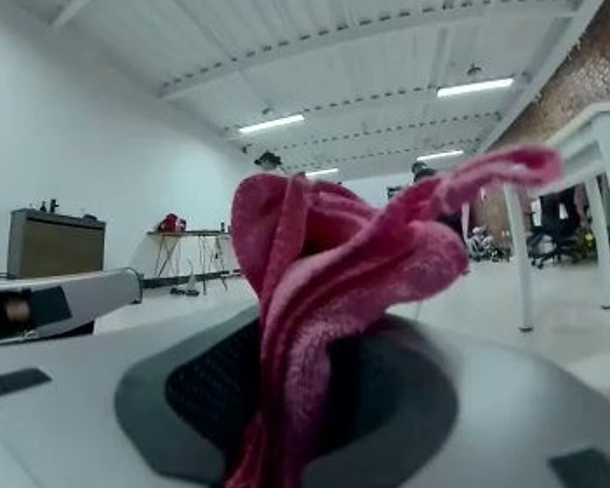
[request] How far from the camera would you say the spot at pixel (x=397, y=35) is?
[reply] I'd estimate 2.42 metres.
[request] How much distance lies between the spot at pixel (x=463, y=327) and the spot at pixel (x=322, y=58), point to point?
[reply] Around 3.27 metres, point to point.
[request] If I'm looking through this camera, how far away is the spot at pixel (x=245, y=56)?
[reply] The depth is 2.70 metres.
[request] Judging from the image, how far is the spot at pixel (x=178, y=214) from the spot at pixel (x=435, y=39)?
[reply] Around 4.35 metres.
[request] please estimate depth for the spot at pixel (x=435, y=39)
[reply] 2.44 metres.
[request] What's the range from the camera to the spot at pixel (x=178, y=214)?
[reply] 3.72 metres from the camera.
[request] Which one is farther, camera-wise: the spot at pixel (x=463, y=327) or the spot at pixel (x=322, y=58)?
[reply] The spot at pixel (x=322, y=58) is more distant.
[request] What is the depth value of the spot at pixel (x=499, y=30)?
[reply] I'd estimate 2.18 metres.
